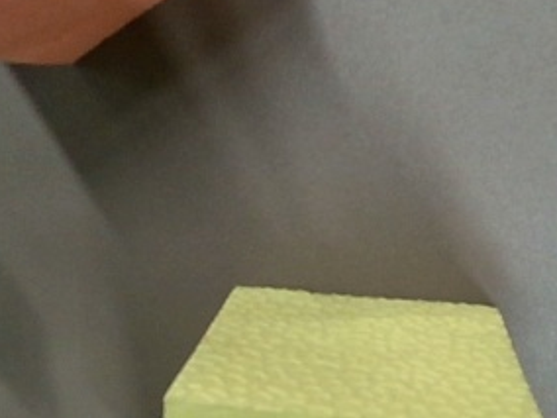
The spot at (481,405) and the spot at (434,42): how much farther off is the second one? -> Around 4.1 cm, I think.
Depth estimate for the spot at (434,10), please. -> About 15.8 cm from the camera.
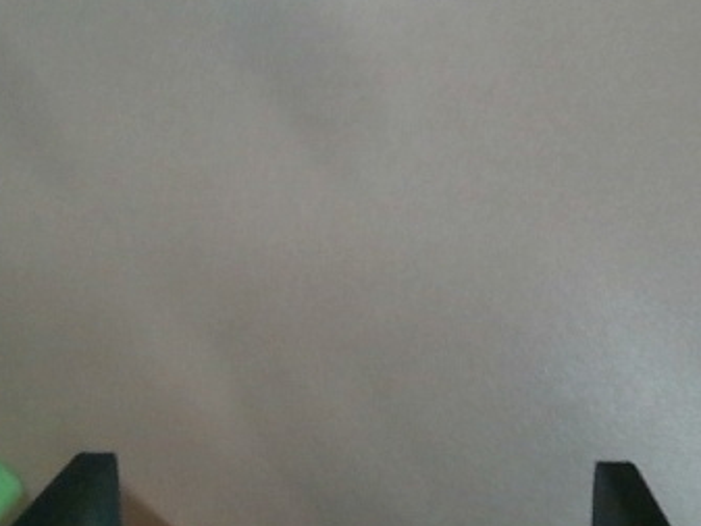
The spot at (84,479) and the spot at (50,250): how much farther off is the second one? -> Around 14.0 cm, I think.
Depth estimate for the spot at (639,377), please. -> About 28.8 cm from the camera.
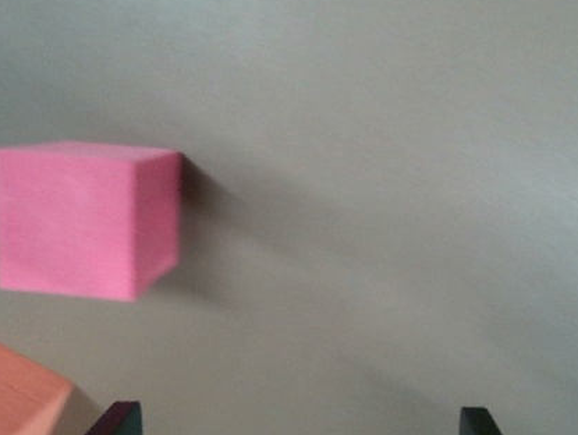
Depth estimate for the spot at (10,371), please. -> About 30.0 cm from the camera.
